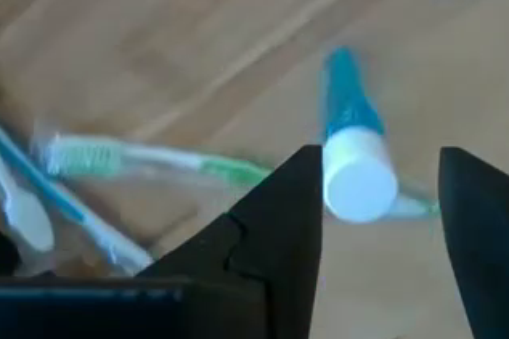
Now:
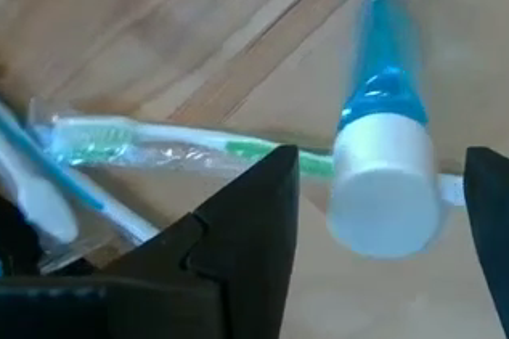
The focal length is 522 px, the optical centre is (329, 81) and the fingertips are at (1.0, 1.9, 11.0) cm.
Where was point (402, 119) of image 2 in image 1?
[370, 131]
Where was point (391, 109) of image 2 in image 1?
[365, 128]
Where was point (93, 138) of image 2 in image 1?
[89, 155]
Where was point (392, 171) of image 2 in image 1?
[371, 165]
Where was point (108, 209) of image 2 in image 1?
[87, 221]
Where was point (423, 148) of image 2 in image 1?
[384, 154]
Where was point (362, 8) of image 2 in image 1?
[327, 57]
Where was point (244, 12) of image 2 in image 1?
[228, 57]
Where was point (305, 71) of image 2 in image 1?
[273, 106]
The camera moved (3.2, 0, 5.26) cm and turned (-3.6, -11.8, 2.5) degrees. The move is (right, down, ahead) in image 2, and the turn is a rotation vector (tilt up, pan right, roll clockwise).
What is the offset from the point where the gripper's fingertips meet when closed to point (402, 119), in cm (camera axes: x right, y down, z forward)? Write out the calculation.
Match in image 1: (370, 131)
Lens distortion: small
Corrected for the turn = (370, 131) rotated by (3.6, 11.8, -2.5) degrees = (483, 95)
Parallax in x = 483 - 402 = 81 px
Pixels from centre = 483 - 329 = 154 px
Depth = (focal length * move right - pixels from centre * move ahead) / parallax = (522 * 3.2 - 154 * 5.26) / 81 = (1670.4 - 810.04) / 81 = 860.36 / 81 = 10.6 cm
Right of the camera = (x - centre x) * depth / focal length = (402 - 329) * 10.6 / 522 = 1.5 cm
Down from the camera = (y - centre y) * depth / focal length = (119 - 81) * 10.6 / 522 = 0.8 cm
From the fingertips = (right, down, depth) - fingertips = (1.5, 0.8, 10.6) - (1.0, 1.9, 11.0) = (0.5, -1.1, -0.4) cm
Between the fingers? maybe
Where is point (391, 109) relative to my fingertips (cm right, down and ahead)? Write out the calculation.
Match in image 1: (365, 128)
Lens distortion: small
Corrected for the turn = (365, 128) rotated by (3.6, 11.8, -2.5) degrees = (477, 92)
Parallax in x = 477 - 391 = 86 px
Pixels from centre = 477 - 329 = 148 px
Depth = (focal length * move right - pixels from centre * move ahead) / parallax = (522 * 3.2 - 148 * 5.26) / 86 = (1670.4 - 778.48) / 86 = 891.92 / 86 = 10.4 cm
Right of the camera = (x - centre x) * depth / focal length = (391 - 329) * 10.4 / 522 = 1.2 cm
Down from the camera = (y - centre y) * depth / focal length = (109 - 81) * 10.4 / 522 = 0.6 cm
From the fingertips = (right, down, depth) - fingertips = (1.2, 0.6, 10.4) - (1.0, 1.9, 11.0) = (0.2, -1.3, -0.6) cm
Between the fingers? maybe
